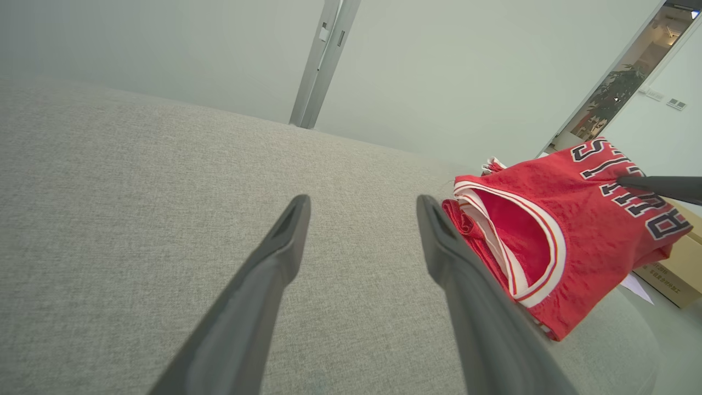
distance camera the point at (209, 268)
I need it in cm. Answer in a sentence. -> Measured from the camera, the point at (209, 268) is 17.6 centimeters away.
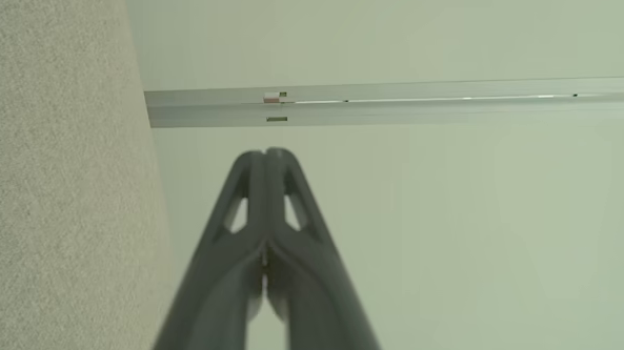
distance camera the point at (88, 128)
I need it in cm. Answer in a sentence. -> Measured from the camera, the point at (88, 128) is 32.6 centimeters away.
